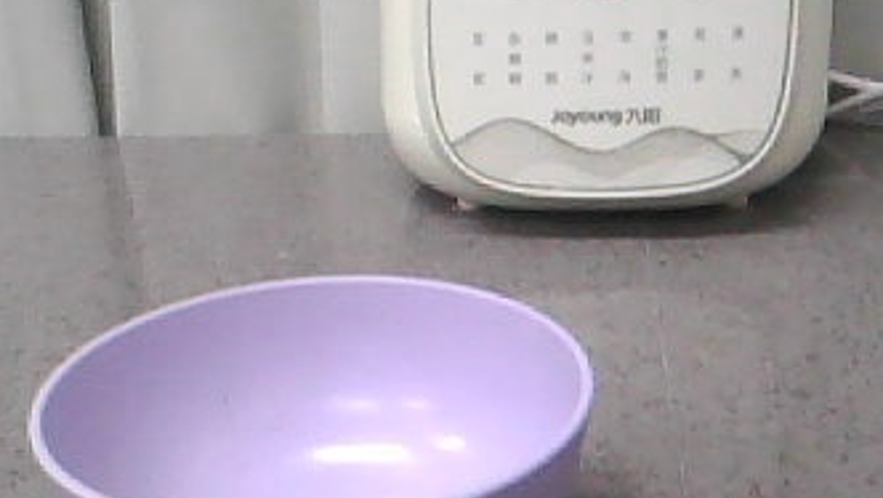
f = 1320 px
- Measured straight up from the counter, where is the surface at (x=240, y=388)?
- 0.038 m.
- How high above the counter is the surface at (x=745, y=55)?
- 0.080 m.
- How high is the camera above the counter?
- 0.197 m.
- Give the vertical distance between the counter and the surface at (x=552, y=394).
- 0.048 m.
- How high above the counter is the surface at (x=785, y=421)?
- 0.000 m.
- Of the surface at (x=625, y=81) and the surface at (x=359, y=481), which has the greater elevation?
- The surface at (x=625, y=81).
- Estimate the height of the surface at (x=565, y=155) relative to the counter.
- 0.040 m.
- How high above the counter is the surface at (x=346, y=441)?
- 0.024 m.
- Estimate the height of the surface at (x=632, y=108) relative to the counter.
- 0.060 m.
